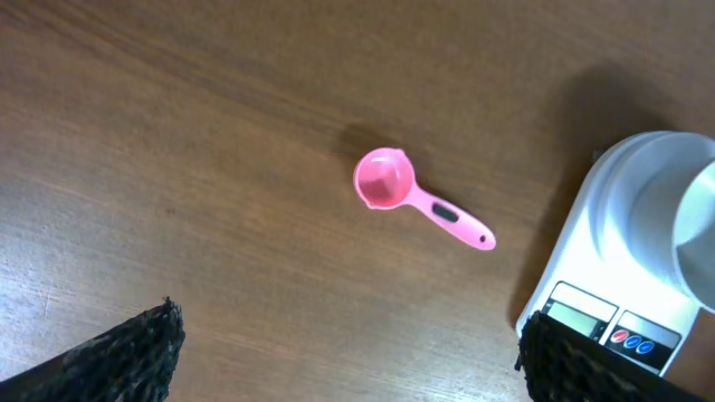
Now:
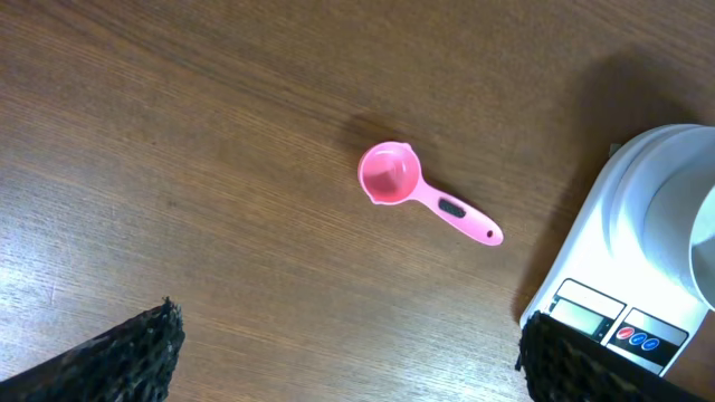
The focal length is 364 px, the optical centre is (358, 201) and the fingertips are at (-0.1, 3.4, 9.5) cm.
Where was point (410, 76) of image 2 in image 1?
[402, 88]
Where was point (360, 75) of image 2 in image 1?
[354, 87]
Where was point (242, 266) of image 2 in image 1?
[240, 273]
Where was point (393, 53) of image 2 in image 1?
[386, 67]
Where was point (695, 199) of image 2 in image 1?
[674, 200]
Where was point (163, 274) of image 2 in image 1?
[160, 282]
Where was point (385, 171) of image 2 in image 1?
[380, 177]
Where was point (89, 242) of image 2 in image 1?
[87, 251]
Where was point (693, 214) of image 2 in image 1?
[673, 216]
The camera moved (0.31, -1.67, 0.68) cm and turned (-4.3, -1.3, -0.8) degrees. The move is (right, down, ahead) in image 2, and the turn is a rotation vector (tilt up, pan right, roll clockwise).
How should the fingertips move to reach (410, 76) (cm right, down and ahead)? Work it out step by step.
Match in image 1: (402, 88)
Lens distortion: small
With the camera's turn undone = (402, 88) rotated by (4.3, 1.3, 0.8) degrees = (414, 58)
Parallax in y = 58 - 76 = -18 px
Pixels from centre = 58 - 201 = -143 px
Depth = (focal length * move down - pixels from centre * move ahead) / parallax = (364 * (-1.67) - (-143) * 0.68) / (-18) = (-607.88 - (-97.24)) / (-18) = -510.64 / (-18) = 28.4 cm
Right of the camera = (x - centre x) * depth / focal length = (410 - 358) * 28.4 / 364 = 4.1 cm
Down from the camera = (y - centre y) * depth / focal length = (76 - 201) * 28.4 / 364 = -9.8 cm
From the fingertips = (right, down, depth) - fingertips = (4.1, -9.8, 28.4) - (-0.1, 3.4, 9.5) = (4.2, -13.2, 18.9) cm
Between the fingers? no
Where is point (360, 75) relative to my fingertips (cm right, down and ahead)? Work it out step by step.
Match in image 1: (354, 87)
Lens distortion: small
With the camera's turn undone = (354, 87) rotated by (4.3, 1.3, 0.8) degrees = (364, 56)
Parallax in y = 56 - 75 = -19 px
Pixels from centre = 56 - 201 = -145 px
Depth = (focal length * move down - pixels from centre * move ahead) / parallax = (364 * (-1.67) - (-145) * 0.68) / (-19) = (-607.88 - (-98.6)) / (-19) = -509.28 / (-19) = 26.8 cm
Right of the camera = (x - centre x) * depth / focal length = (360 - 358) * 26.8 / 364 = 0.1 cm
Down from the camera = (y - centre y) * depth / focal length = (75 - 201) * 26.8 / 364 = -9.3 cm
From the fingertips = (right, down, depth) - fingertips = (0.1, -9.3, 26.8) - (-0.1, 3.4, 9.5) = (0.2, -12.7, 17.3) cm
Between the fingers? no
